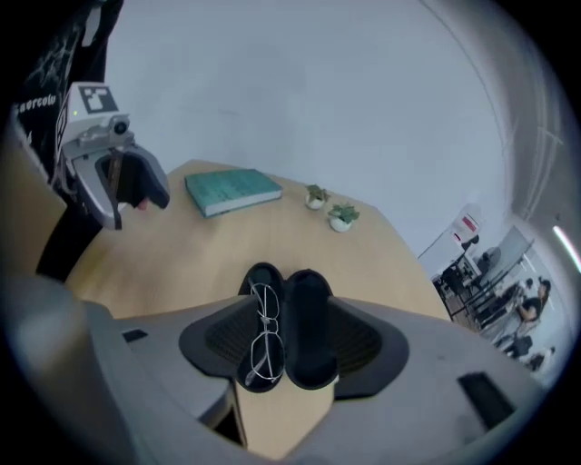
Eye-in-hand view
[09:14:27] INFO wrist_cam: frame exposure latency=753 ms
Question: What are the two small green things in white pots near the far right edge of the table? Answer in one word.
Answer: Plants

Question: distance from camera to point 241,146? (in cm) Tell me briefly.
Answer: Somewhere near 54.3 cm.

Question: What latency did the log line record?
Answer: 753 ms

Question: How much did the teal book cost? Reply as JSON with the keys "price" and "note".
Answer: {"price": null, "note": "The photo doesn't show what it cost, so I can't tell."}

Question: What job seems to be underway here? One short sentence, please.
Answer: A pair of glasses seems to be being put away in an open case.

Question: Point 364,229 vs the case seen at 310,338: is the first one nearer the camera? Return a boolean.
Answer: False

